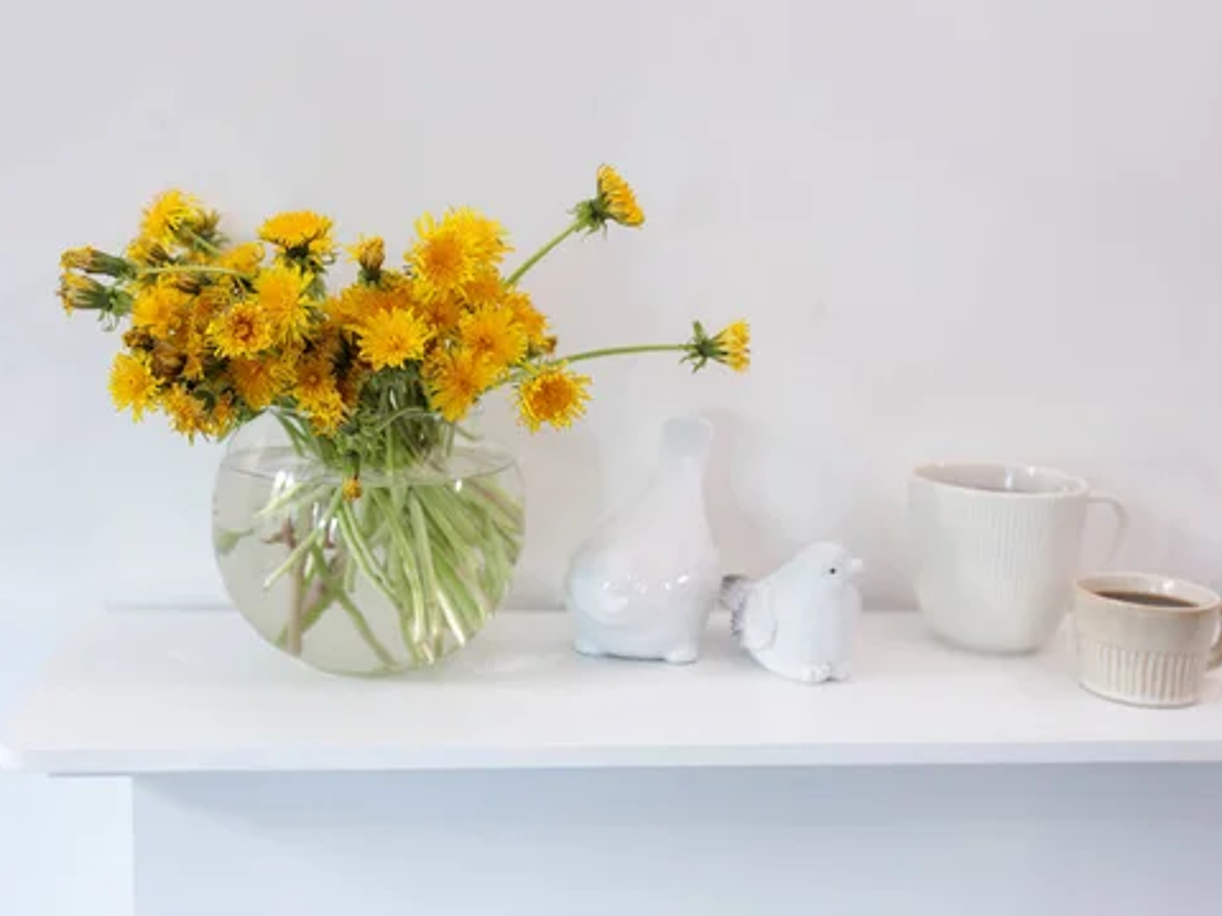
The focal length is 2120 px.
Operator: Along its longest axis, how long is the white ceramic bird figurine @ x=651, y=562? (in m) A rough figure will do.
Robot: about 0.13 m
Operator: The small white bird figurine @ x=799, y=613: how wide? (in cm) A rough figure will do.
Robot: about 7 cm
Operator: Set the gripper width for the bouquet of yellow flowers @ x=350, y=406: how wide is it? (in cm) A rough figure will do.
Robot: about 27 cm
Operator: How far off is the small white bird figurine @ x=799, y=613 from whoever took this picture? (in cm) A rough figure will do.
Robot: about 105 cm
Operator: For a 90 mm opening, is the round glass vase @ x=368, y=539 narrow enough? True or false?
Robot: false
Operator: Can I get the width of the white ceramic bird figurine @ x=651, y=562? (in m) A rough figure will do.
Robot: about 0.07 m
